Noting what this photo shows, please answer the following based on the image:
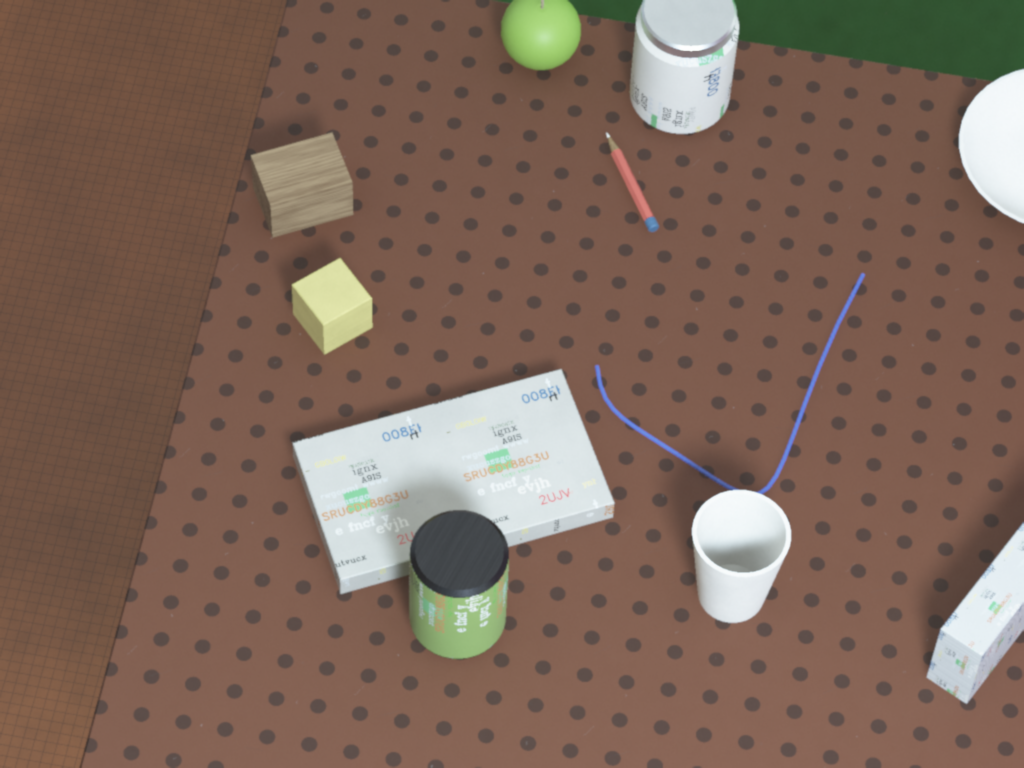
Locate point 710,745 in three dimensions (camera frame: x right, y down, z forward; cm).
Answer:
(15.0, 27.3, 261.1)

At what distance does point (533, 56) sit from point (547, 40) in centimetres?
1.9

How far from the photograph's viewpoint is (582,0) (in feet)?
11.381

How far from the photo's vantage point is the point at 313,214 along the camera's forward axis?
282.8 cm

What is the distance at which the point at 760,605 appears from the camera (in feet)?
8.721

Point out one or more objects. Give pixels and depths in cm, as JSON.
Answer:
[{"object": "box", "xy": [450, 465], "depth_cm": 270.2}, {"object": "can", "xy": [458, 584], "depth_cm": 255.2}]

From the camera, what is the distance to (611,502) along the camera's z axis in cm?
268.9

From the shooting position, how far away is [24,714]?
3639 millimetres

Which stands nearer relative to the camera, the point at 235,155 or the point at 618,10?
the point at 618,10

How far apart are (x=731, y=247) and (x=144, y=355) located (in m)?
1.189

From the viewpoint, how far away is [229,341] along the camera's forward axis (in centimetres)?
278.4

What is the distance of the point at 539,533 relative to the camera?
2.691 m

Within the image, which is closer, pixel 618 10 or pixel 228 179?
pixel 618 10

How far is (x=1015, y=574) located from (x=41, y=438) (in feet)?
4.960

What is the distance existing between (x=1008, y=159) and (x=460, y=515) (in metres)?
0.619

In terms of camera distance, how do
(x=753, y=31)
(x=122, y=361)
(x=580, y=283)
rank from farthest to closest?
(x=122, y=361) → (x=753, y=31) → (x=580, y=283)

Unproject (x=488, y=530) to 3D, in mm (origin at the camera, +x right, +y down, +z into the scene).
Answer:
(-18, 109, 2576)

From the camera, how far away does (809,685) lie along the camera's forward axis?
263.9cm
